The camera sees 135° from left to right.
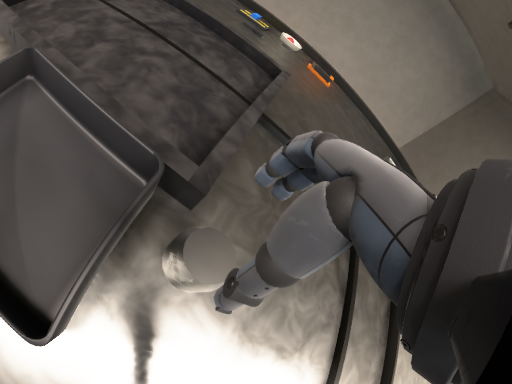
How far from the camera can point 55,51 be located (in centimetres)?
16.3

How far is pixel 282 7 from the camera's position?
473.0 cm

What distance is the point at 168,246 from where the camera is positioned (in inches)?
8.45

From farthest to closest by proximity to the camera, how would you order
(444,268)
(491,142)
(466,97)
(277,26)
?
(466,97) → (491,142) → (277,26) → (444,268)

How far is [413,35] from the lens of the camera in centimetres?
390.0

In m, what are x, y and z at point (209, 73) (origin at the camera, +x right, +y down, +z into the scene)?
(-0.094, -0.239, 0.388)

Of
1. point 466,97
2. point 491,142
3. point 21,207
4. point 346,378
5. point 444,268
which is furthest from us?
point 466,97

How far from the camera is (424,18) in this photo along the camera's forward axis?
11.046 ft

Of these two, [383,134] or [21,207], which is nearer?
[21,207]

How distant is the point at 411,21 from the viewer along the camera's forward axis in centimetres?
363.4

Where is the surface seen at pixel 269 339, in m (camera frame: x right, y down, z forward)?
(0.018, 0.202, 0.250)

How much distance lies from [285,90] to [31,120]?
25.69 inches

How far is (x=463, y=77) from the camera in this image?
388.1 centimetres

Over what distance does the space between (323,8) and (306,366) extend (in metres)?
7.09

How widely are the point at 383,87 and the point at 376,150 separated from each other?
6.31 metres

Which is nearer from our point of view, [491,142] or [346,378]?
[346,378]

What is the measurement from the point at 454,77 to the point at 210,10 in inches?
304.55

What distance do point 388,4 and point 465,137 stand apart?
14.265 ft

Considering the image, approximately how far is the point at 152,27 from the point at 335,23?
6647 millimetres

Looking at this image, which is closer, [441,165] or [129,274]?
[129,274]

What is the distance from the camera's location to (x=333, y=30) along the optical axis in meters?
4.80

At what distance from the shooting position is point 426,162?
5.13 m

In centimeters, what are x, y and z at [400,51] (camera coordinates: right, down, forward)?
(421.2, -409.6, 442.8)
